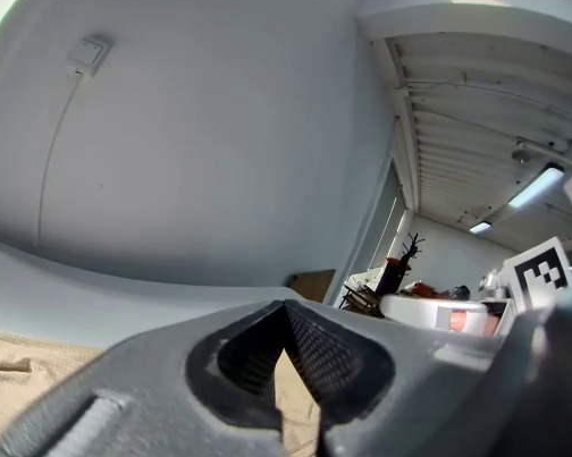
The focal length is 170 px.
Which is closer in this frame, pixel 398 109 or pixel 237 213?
pixel 237 213

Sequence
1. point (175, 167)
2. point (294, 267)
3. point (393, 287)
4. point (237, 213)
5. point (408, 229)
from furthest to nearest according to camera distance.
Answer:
point (408, 229), point (393, 287), point (294, 267), point (237, 213), point (175, 167)

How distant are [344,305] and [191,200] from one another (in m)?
2.072

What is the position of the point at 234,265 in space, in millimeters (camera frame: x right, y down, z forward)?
(-213, 156, 685)

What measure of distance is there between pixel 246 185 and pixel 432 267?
615.9 cm

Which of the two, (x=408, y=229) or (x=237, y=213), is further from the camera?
(x=408, y=229)

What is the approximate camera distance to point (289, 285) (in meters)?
1.042

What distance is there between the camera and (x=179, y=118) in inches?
14.93

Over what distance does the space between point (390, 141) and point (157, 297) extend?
2138 mm

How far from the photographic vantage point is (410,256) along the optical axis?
2.686 metres

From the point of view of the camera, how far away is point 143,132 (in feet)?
1.085

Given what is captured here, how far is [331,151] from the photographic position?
891 mm

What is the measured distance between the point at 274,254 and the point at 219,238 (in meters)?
0.314

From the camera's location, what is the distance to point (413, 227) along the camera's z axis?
4819 millimetres

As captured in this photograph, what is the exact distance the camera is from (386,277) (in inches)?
124.69

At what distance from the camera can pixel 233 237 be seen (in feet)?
2.097

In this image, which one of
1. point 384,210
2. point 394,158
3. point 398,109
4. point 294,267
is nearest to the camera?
point 294,267

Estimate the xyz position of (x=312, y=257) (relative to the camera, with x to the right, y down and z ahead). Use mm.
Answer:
(177, 197, 1123)

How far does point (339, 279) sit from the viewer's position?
1678 mm

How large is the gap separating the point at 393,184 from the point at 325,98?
2.644 m

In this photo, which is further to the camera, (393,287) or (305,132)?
(393,287)

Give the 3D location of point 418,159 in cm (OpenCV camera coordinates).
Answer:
(220.3, -112.6, 229.8)

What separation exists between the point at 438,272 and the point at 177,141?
6490mm
